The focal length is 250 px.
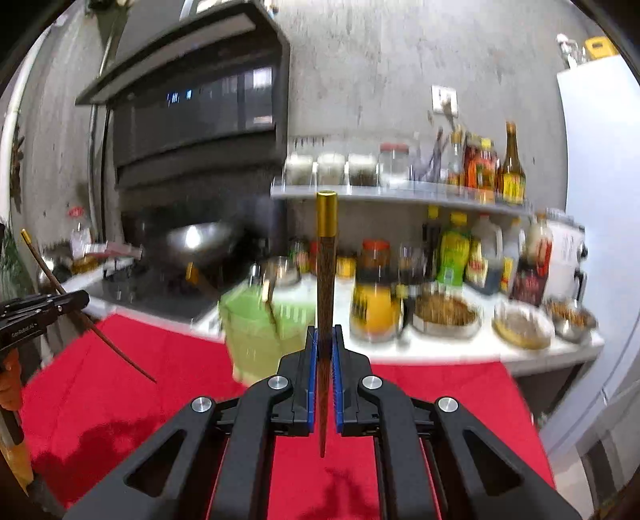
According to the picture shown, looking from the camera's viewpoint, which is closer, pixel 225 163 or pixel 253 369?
pixel 253 369

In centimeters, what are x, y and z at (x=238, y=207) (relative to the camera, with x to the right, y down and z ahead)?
(-30.4, -23.6, 83.4)

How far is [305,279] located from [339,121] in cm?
53.2

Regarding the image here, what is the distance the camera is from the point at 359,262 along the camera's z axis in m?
0.782

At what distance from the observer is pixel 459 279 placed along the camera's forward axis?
0.718m

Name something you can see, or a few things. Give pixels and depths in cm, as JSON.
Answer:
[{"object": "green utensil holder", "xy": [260, 332], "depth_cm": 31.7}]

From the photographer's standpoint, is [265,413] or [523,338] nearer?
[265,413]

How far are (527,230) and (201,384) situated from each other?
898mm

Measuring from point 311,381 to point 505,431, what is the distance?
378 millimetres

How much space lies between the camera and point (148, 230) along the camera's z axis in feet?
3.075

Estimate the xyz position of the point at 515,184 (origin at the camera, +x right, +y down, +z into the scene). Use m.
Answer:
(0.566, -0.262, 0.525)

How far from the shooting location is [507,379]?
0.334m

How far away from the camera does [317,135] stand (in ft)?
2.313

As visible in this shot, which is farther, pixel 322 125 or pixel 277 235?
pixel 277 235

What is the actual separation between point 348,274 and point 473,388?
529 millimetres

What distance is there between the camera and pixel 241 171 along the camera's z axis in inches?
30.85

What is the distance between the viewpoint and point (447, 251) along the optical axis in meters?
0.707

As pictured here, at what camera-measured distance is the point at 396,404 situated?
6.4 cm
